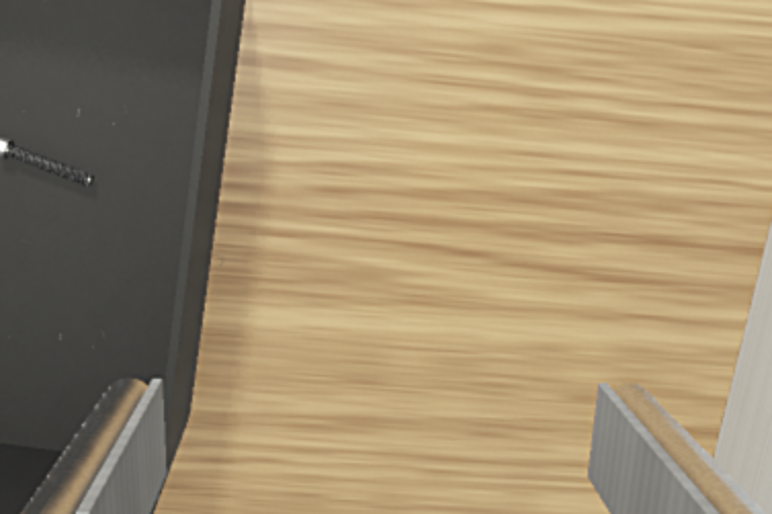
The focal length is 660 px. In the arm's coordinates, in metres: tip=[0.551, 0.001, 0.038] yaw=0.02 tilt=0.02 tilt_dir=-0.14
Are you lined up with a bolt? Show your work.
Bolt: at (41, 162)
Going straight down, the gripper lands at: (355, 271)
Error right in the image ≈ -0.095 m
Error up in the image ≈ 0.036 m
Image right, in the arm's axes = (cos(yaw), sin(yaw)) = (cos(0.02), sin(0.02)) = (1.000, 0.020)
Image up, in the arm's axes = (-sin(yaw), cos(yaw)) = (-0.020, 1.000)
Move = error right × image right + error up × image up = -0.095 × (1.000, 0.020) + 0.036 × (-0.020, 1.000) = (-0.096, 0.034) m
Target = tip + move = (0.551, 0.001) + (-0.096, 0.034) = (0.455, 0.035) m
Distance to move = √((-0.096)² + 0.034²) = 0.102 m
Lined up (within 0.02 m)? 0.102 ≥ 0.02, so no
